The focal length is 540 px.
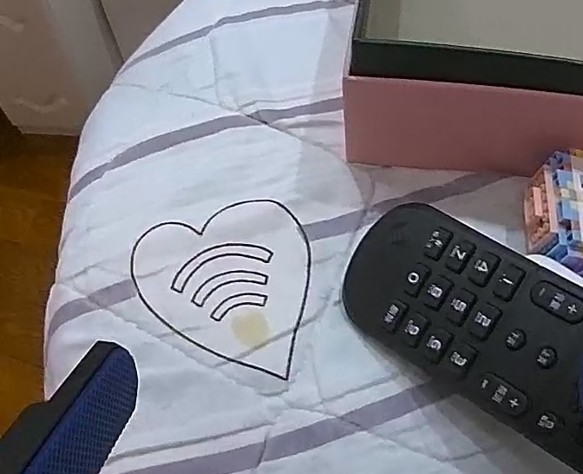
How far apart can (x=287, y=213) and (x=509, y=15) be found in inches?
6.31

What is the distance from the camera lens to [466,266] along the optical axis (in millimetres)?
154

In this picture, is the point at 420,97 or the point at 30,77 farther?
the point at 30,77

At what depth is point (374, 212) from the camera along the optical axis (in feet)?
0.637

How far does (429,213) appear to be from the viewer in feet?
0.552

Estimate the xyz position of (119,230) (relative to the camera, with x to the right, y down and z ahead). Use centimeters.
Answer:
(-6.7, -0.2, 20.0)

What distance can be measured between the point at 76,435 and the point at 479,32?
23.9 centimetres

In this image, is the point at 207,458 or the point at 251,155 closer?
the point at 207,458

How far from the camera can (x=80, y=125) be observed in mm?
1178

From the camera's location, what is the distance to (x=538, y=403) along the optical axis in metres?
0.126

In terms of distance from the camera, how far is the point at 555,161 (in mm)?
173

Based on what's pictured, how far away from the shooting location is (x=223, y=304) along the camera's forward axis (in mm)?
181

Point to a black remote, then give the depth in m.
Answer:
[540,333], 0.133 m

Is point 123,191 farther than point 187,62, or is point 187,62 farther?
point 187,62

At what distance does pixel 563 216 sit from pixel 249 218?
0.111 m

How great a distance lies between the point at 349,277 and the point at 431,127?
0.201 ft

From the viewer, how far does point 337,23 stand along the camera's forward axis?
0.824 ft

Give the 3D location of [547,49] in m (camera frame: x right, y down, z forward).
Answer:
(0.124, -0.090, 0.227)
